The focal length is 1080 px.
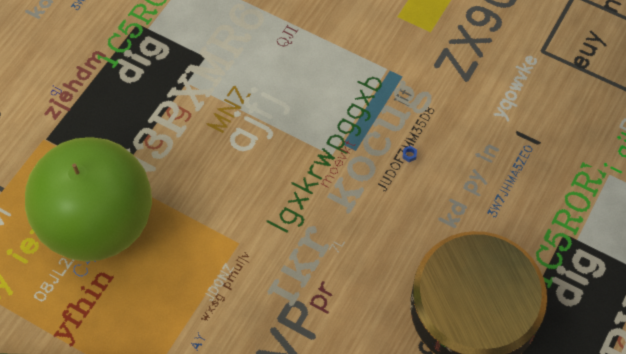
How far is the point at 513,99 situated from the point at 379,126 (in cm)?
10.1

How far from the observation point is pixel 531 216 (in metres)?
0.744

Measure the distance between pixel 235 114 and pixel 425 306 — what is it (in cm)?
20.7

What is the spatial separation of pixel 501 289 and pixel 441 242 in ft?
0.161

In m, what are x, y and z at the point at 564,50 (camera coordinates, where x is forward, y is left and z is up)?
(0.806, -0.189, 0.095)

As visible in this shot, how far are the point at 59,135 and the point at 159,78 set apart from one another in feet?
0.272

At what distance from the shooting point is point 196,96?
790 millimetres

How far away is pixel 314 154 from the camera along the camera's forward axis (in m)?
0.767

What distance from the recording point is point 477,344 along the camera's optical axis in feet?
2.185

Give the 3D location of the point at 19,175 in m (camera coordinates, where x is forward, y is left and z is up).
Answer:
(0.762, 0.205, 0.001)

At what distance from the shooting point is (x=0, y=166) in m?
0.765

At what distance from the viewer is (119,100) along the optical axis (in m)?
0.789

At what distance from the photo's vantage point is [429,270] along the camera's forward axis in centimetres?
68.8

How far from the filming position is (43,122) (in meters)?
0.781
